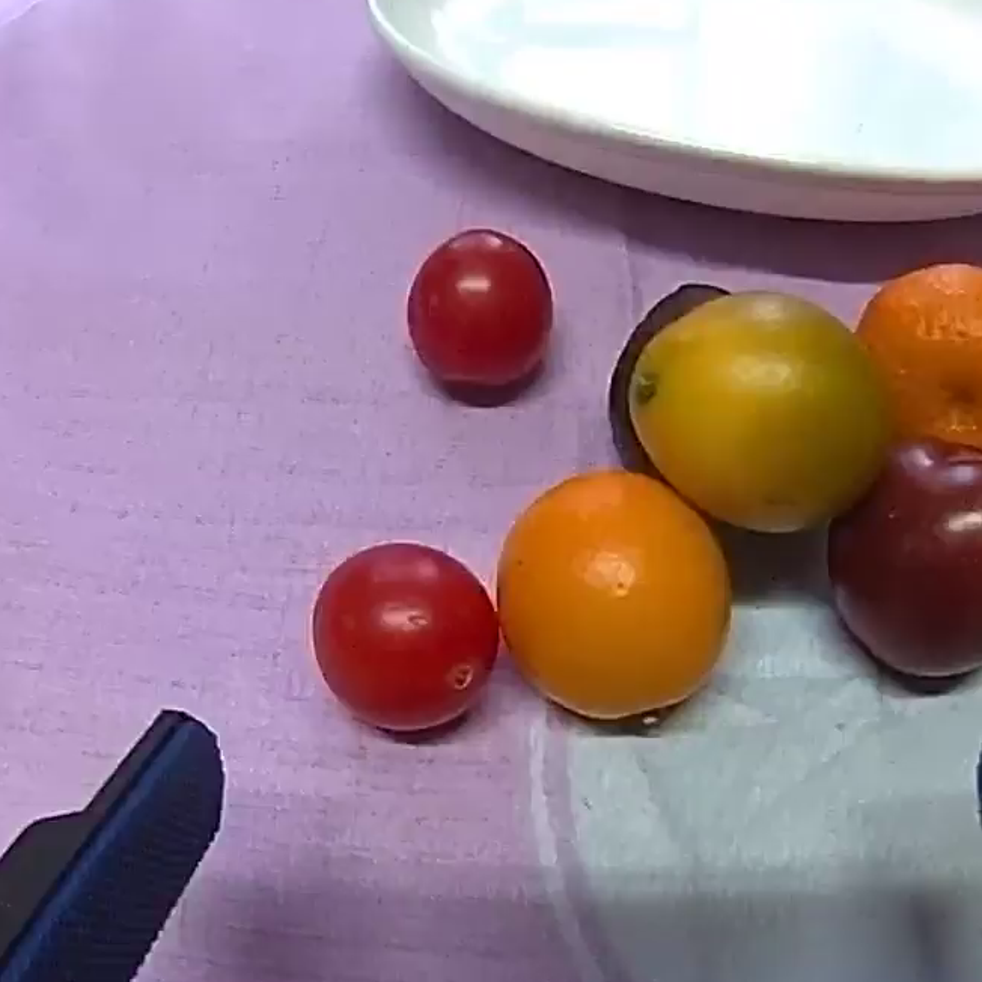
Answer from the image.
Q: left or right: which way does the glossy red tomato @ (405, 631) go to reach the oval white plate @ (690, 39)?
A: right
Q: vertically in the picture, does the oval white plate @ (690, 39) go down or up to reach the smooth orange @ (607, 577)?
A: down
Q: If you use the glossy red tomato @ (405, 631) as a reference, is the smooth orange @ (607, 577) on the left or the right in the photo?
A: right
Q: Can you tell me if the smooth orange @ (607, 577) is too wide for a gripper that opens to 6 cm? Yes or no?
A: no
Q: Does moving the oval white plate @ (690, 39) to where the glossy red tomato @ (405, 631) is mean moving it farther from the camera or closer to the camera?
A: closer
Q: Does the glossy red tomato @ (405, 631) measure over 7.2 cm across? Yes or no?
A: no
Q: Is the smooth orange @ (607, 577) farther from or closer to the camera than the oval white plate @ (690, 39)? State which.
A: closer
